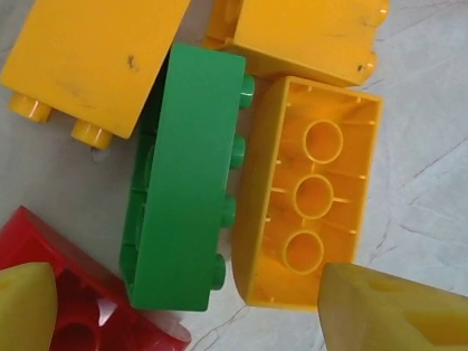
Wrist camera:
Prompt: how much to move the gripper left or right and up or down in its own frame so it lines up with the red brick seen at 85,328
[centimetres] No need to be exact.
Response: 3 centimetres left, 3 centimetres down

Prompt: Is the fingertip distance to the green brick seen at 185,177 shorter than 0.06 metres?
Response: yes

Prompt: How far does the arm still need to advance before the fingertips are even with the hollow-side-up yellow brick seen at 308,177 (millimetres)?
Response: 35 millimetres

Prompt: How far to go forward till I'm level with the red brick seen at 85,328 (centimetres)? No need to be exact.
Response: 1 centimetre

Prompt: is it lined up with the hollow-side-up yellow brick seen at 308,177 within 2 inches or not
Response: yes

